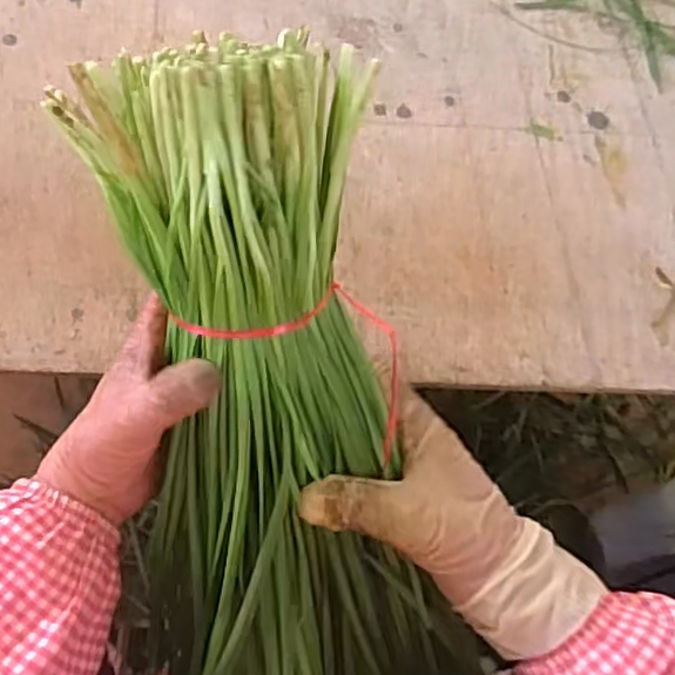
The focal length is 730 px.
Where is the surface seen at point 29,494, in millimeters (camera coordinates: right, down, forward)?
(-144, 73, 328)

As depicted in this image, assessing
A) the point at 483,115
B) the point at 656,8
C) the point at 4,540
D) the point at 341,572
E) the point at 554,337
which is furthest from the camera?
the point at 656,8

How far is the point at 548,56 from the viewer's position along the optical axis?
0.63 m

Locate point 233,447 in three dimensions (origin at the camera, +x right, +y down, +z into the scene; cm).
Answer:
(-5.0, 4.9, 33.7)

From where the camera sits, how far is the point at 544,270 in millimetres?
552

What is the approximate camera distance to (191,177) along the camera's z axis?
0.29m

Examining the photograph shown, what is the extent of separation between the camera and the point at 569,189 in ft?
1.91

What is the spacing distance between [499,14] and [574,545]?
21.39 inches

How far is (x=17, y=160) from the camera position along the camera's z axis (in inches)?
18.94

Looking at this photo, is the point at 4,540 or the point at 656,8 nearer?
the point at 4,540

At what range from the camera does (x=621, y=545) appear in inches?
31.18

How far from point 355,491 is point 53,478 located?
0.462 feet

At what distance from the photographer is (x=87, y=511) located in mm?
336

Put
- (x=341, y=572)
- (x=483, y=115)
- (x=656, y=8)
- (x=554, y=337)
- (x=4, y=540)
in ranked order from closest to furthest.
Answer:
(x=4, y=540) < (x=341, y=572) < (x=554, y=337) < (x=483, y=115) < (x=656, y=8)

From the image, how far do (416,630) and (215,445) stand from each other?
14.4cm

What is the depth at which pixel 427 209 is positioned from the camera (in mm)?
547

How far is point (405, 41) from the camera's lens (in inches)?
23.71

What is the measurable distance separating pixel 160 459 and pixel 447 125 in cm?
36.6

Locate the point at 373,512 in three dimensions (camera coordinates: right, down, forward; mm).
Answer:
(13, 76, 348)

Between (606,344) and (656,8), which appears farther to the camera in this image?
(656,8)

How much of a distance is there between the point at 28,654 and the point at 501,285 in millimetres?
380

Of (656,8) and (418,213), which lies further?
(656,8)

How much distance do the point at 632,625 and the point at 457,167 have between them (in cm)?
32.8
